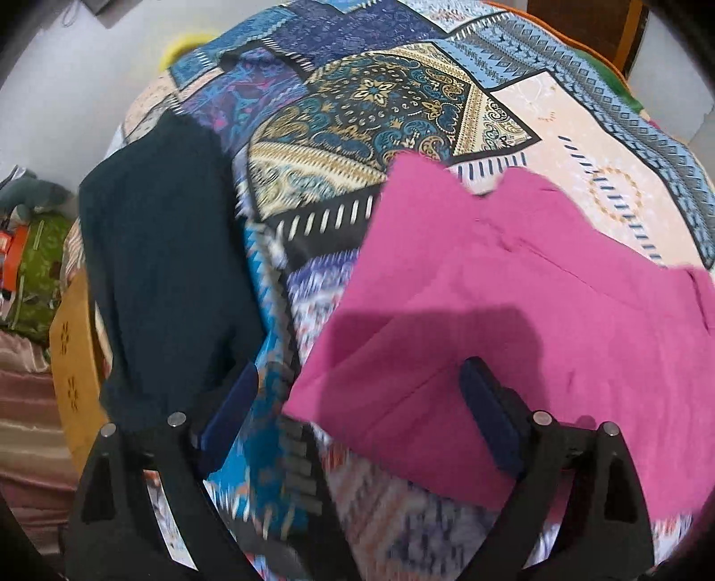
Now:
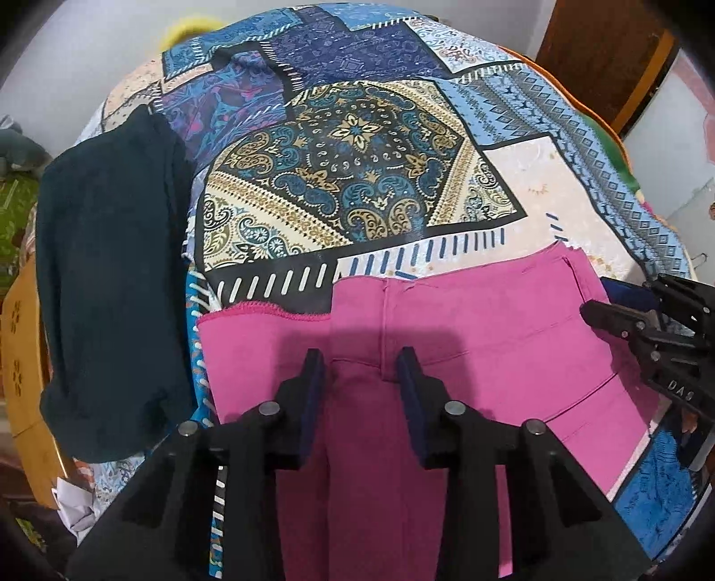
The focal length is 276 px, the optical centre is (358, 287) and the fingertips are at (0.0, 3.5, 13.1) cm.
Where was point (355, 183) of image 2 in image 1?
[383, 131]
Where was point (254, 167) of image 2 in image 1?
[291, 133]
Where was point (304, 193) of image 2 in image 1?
[341, 144]
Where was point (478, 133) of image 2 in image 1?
[482, 79]
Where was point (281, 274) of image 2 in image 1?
[333, 209]
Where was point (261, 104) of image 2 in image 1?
[280, 88]
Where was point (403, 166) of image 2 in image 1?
[421, 111]
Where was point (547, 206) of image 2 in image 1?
[558, 130]
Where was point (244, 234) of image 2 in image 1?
[293, 185]
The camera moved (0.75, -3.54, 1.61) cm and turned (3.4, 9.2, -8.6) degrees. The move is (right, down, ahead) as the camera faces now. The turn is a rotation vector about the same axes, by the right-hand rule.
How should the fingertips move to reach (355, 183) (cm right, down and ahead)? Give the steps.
Same point in image 1: (383, 131)
Lens distortion: too large to triangulate
Depth by eye ~ 17.7 cm
Right of the camera ~ -0.2 cm
Down from the camera ~ -7.1 cm
From the fingertips = (right, down, depth) - fingertips = (-0.2, -7.1, 17.7) - (0.0, 3.5, 13.1) = (-0.2, -10.6, 4.6) cm
Between the fingers? no
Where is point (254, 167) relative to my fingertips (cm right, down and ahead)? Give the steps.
Same point in image 1: (291, 133)
Lens distortion: too large to triangulate
Depth by eye ~ 16.7 cm
Right of the camera ~ -7.2 cm
Down from the camera ~ -8.3 cm
From the fingertips = (right, down, depth) - fingertips = (-7.2, -8.3, 16.7) - (0.0, 3.5, 13.1) = (-7.2, -11.8, 3.6) cm
Between the fingers? no
